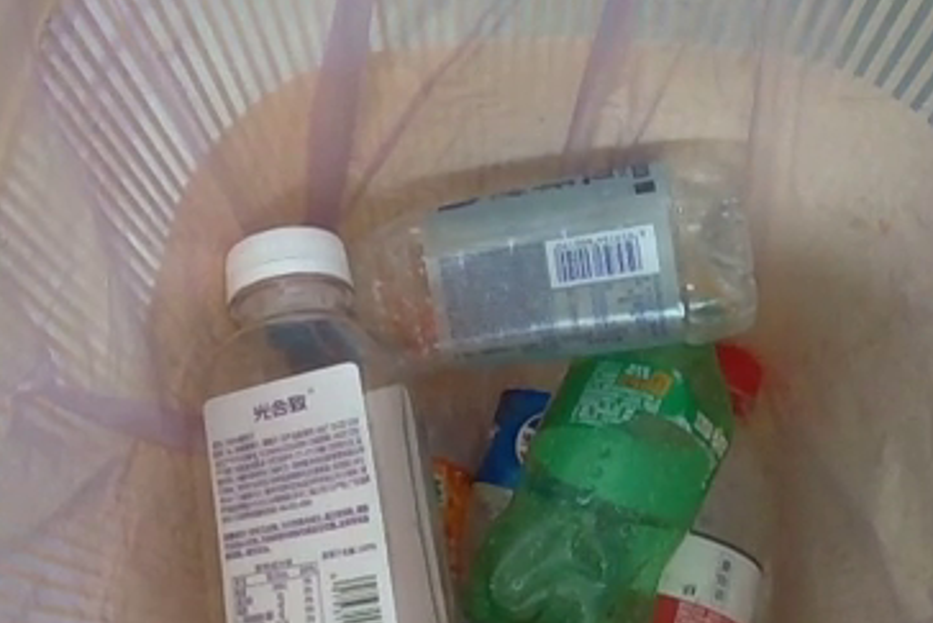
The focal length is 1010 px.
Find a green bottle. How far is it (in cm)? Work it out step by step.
Location: (595, 521)
Edge pixels: (525, 461), (686, 535)
Size in pixels = sqrt((686 - 525)**2 + (535 - 461)**2) = 177 px
Physical size ~ 6.0 cm
Distance from the camera = focal length * physical size / size in pixels = 1010 * 6.0 / 177 = 34.2 cm
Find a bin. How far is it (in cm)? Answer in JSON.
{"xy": [96, 149], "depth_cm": 24.6}
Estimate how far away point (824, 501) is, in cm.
35.0
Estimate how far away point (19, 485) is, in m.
0.218
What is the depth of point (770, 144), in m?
0.312
